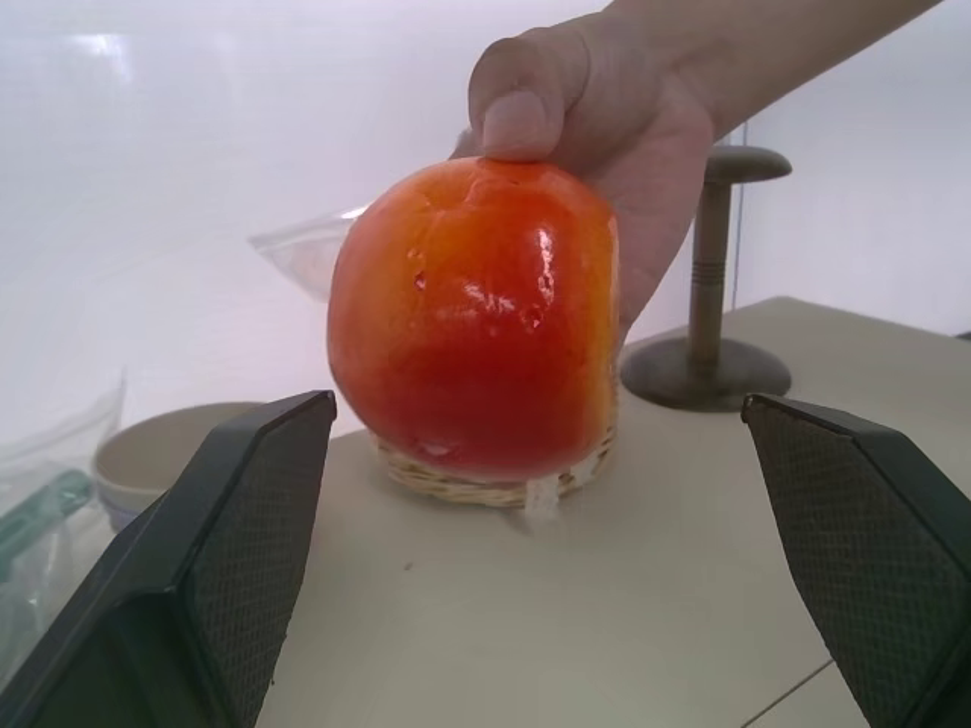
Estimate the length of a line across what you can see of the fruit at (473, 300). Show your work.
Real size ~ 6.1 cm
Edge pixels: (466, 473), (479, 159)
Size in the image = sqrt((479 - 466)**2 + (473 - 159)**2) = 314 px
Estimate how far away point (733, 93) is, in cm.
20.3
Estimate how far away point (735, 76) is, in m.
0.199
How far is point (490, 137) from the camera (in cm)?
13.3
